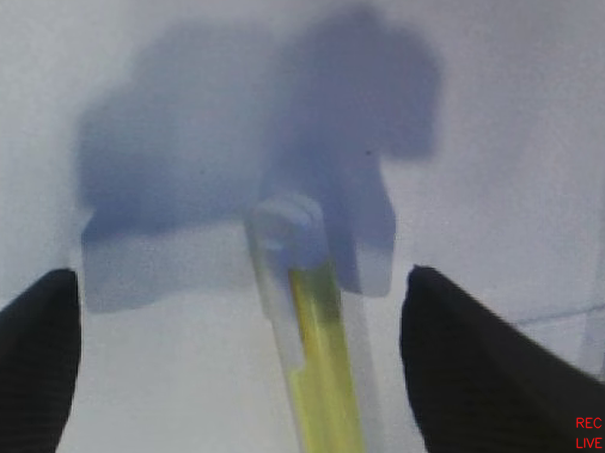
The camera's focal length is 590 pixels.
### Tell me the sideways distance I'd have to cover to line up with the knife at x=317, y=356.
Just about 16 mm to the right.

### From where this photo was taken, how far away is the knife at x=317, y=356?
Close to 124 mm.

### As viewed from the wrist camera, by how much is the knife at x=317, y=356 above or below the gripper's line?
Go 11 mm down.

